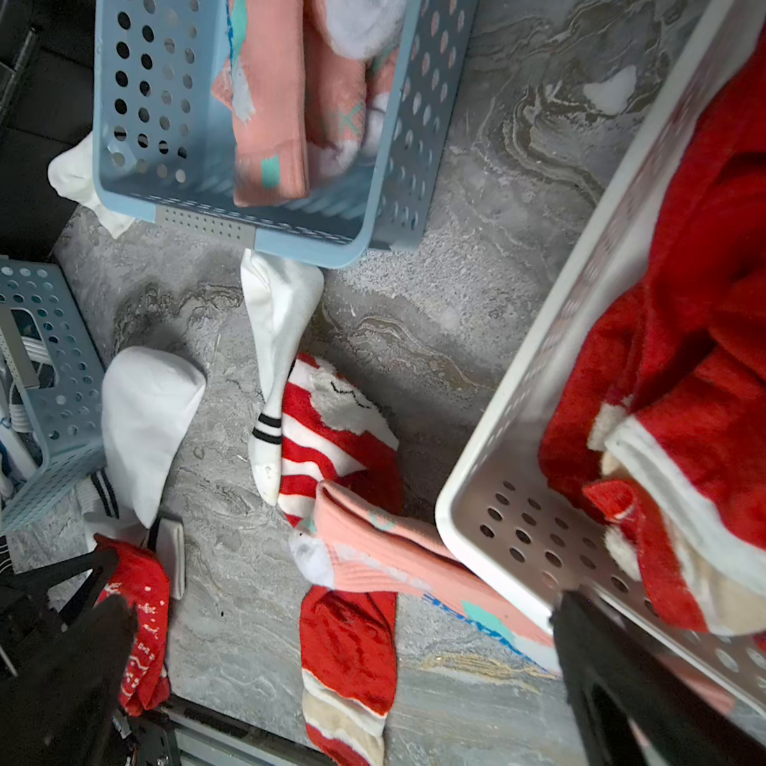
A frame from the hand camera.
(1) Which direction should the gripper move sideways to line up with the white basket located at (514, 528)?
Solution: right
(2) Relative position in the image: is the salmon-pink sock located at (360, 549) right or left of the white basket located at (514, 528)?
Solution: left
